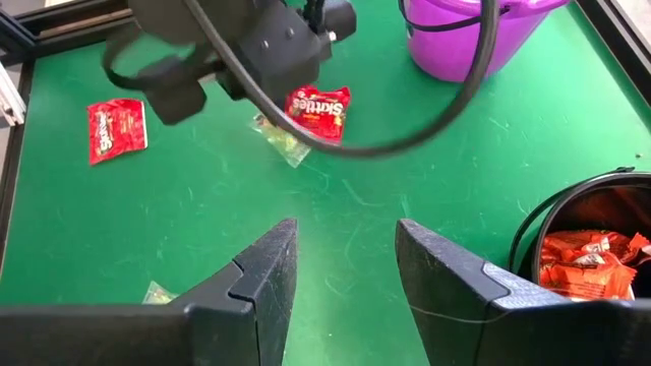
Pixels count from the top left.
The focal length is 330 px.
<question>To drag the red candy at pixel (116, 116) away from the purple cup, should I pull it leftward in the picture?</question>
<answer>Yes</answer>
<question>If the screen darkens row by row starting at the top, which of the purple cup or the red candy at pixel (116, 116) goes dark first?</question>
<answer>The purple cup</answer>
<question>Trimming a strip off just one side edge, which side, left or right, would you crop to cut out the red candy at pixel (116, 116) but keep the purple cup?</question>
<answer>Left</answer>
